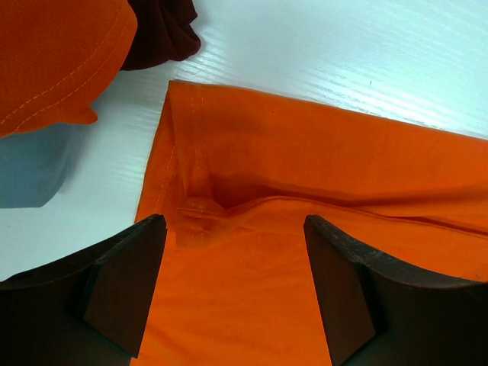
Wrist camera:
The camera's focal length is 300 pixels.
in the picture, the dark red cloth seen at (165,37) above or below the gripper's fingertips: Above.
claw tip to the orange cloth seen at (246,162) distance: 2.7 inches.
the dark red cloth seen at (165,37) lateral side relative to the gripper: Left.
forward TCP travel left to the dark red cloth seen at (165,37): 2.7 inches.
